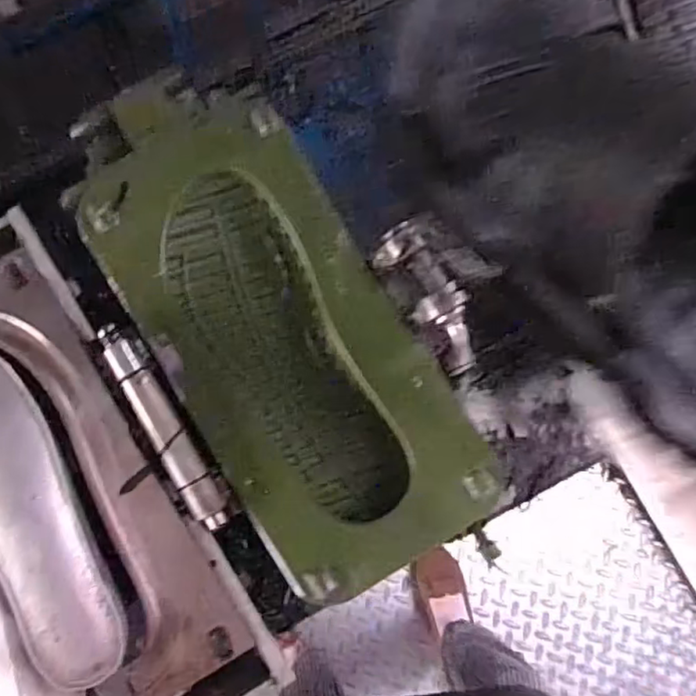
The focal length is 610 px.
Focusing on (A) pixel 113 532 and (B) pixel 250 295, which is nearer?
(A) pixel 113 532

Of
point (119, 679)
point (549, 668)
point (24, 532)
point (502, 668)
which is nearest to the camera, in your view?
point (24, 532)

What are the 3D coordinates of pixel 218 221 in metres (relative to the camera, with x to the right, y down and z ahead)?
(-0.103, -0.095, 0.462)

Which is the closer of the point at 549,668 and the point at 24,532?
the point at 24,532

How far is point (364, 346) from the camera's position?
0.458 metres

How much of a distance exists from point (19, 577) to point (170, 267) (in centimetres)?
24.3

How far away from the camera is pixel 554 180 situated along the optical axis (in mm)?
330

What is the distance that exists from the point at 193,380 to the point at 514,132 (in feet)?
0.837

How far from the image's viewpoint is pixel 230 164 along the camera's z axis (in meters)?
0.459

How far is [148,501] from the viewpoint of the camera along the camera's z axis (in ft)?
1.315

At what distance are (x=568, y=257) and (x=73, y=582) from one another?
35.5 cm

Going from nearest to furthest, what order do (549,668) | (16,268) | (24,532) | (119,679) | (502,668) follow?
1. (24,532)
2. (16,268)
3. (119,679)
4. (502,668)
5. (549,668)

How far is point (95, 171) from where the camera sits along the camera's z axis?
43.0 cm

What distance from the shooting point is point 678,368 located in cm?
32.2

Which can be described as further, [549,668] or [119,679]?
[549,668]

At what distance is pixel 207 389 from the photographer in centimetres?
44.2

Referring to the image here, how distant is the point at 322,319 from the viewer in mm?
470

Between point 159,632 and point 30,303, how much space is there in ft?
0.812

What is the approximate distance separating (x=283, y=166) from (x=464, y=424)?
0.752ft

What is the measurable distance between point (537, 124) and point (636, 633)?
1224 mm

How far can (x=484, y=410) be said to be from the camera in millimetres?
628

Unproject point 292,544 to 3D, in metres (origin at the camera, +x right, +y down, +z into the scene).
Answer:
(-0.043, 0.138, 0.422)

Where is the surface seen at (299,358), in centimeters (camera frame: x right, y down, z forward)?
(-4.3, 0.9, 47.1)
